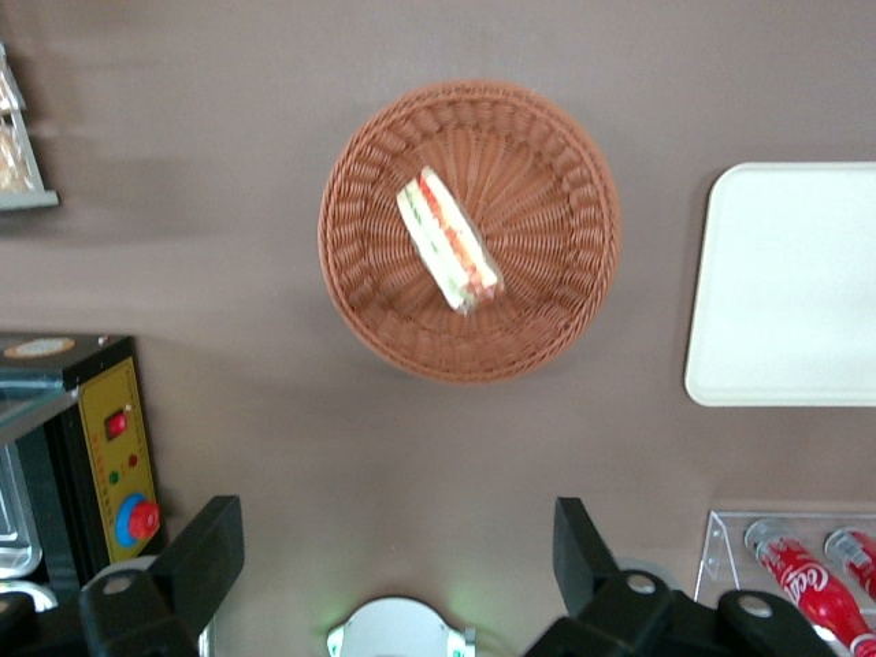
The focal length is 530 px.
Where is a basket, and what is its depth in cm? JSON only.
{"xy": [548, 316], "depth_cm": 56.5}
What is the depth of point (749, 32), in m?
0.51
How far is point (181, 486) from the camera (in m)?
0.67
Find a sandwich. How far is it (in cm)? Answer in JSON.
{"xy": [449, 238], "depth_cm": 47.8}
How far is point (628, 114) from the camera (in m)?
0.53
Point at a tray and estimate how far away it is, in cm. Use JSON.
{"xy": [787, 282], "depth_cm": 57.3}
